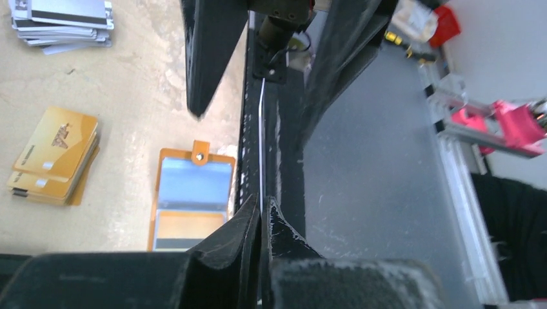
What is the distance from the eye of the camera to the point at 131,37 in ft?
1.489

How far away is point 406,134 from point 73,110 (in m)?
0.643

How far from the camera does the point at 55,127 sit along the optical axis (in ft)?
1.082

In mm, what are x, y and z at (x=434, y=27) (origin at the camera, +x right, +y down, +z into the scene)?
(460, -381, 805)

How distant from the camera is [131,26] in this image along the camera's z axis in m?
0.463

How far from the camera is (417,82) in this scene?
75.9 centimetres

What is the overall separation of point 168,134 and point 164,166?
0.074 m

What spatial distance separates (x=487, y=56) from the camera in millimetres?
2299

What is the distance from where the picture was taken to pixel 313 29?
2.167ft

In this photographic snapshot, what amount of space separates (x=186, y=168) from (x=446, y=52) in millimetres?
3067

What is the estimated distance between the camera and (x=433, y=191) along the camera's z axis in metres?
0.613

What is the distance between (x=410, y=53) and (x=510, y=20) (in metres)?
2.185

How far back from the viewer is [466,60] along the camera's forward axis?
97.29 inches

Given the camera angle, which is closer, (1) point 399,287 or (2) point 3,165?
(1) point 399,287

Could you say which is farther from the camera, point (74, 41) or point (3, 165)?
point (74, 41)

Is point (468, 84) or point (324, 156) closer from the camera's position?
point (324, 156)

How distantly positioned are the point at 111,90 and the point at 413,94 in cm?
69.0

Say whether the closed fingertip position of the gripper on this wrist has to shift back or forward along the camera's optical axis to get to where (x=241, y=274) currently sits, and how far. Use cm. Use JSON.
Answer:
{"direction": "back", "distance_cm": 7.9}

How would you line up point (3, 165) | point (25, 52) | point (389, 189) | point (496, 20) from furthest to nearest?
point (496, 20) → point (389, 189) → point (25, 52) → point (3, 165)

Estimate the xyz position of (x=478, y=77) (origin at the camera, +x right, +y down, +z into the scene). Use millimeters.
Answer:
(1710, -678, 2337)

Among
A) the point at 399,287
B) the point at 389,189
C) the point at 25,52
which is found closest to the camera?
the point at 399,287

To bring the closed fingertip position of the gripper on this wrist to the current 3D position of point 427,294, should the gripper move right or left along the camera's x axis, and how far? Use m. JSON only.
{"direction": "right", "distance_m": 0.025}

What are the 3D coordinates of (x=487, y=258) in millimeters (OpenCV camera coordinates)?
(458, 222, 599)

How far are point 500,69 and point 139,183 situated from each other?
2773 millimetres

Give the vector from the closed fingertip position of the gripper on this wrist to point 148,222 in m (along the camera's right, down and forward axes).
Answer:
(-0.162, 0.061, 0.212)

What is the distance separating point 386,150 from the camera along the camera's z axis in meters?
0.598

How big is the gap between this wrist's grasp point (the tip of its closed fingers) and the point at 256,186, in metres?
0.295
